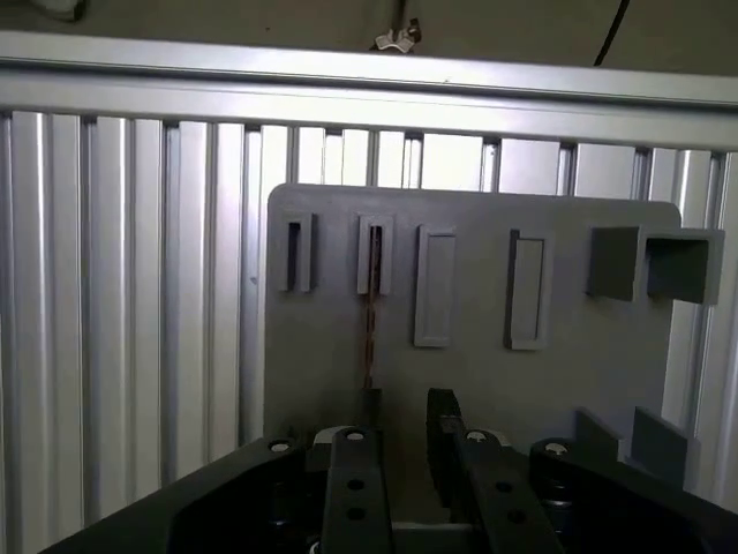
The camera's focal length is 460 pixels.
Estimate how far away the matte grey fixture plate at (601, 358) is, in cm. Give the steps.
Actual size ≈ 20.5 cm
Edge pixels: (266, 341), (665, 360)
Size in pixels = √((665 - 266)² + (360 - 341)²) = 399 px
Depth = focal length · actual size / size in pixels = 460 · 20.5 / 399 = 23.6 cm
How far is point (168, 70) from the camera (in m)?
0.217
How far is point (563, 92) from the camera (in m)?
0.226
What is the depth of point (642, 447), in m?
0.229
